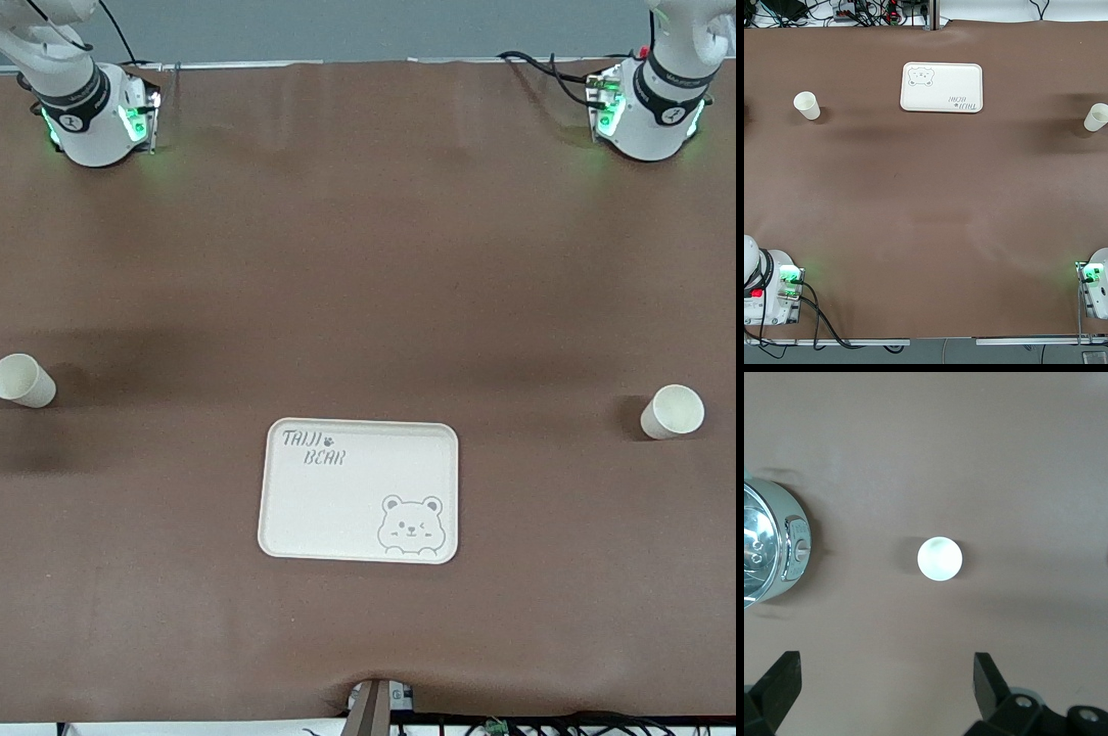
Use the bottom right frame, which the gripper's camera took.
Please report the left/right offset of the cup near (940, 558) from the gripper. Right 6.9 centimeters
would 20 centimeters of forward travel leave the gripper short of the cup near (940, 558)
Return a boolean. True
